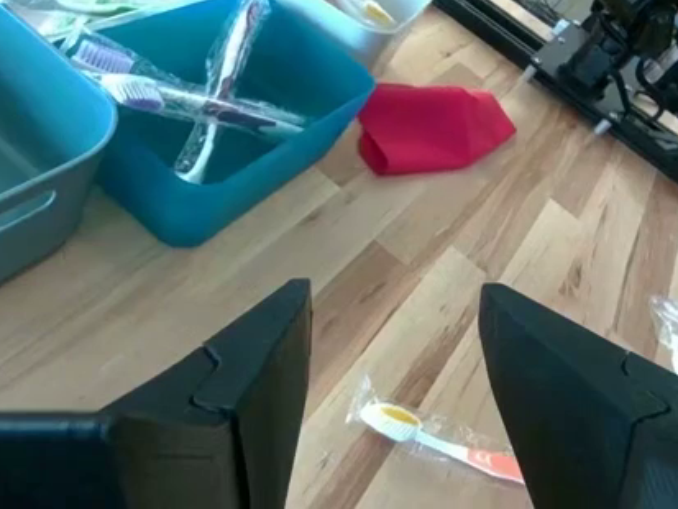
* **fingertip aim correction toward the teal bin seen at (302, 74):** Left: 0.044 metres; up: 0.019 metres
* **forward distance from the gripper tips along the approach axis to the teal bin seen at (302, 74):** 0.327 metres
